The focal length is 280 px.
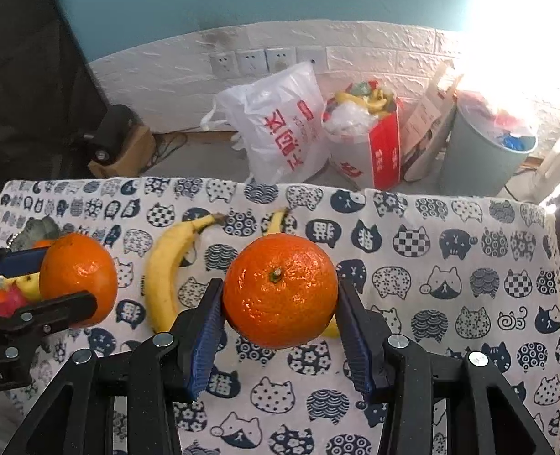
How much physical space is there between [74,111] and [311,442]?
1.11 metres

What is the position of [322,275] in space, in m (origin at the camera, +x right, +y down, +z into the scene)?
(0.015, 0.017, 0.101)

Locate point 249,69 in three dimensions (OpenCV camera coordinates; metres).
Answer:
(-0.089, -0.455, 0.717)

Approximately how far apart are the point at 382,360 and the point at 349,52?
75.0cm

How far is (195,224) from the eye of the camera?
31.6 centimetres

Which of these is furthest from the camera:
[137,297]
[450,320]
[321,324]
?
[137,297]

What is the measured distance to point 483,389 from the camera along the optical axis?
0.05m

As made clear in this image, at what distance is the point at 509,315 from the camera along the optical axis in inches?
8.65

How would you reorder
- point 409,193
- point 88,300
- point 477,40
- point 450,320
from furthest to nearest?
point 409,193 → point 477,40 → point 450,320 → point 88,300

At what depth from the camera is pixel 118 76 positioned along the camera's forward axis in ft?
2.55

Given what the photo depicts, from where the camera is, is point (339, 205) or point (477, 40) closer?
point (339, 205)

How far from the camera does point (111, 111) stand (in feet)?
2.79

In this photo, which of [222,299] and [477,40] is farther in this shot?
[477,40]

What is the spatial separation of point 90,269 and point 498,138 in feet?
2.32

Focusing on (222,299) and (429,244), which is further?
(429,244)

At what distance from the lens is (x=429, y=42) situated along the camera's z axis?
522 millimetres

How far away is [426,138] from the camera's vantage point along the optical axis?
2.099 feet

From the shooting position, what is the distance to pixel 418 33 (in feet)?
1.68

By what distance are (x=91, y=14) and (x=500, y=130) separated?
119.5 centimetres

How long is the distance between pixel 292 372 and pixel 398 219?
0.19 metres

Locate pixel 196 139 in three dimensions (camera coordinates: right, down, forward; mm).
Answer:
(-315, -330, 991)

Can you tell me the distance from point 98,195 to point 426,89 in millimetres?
780

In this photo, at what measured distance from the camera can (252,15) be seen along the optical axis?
0.57 meters
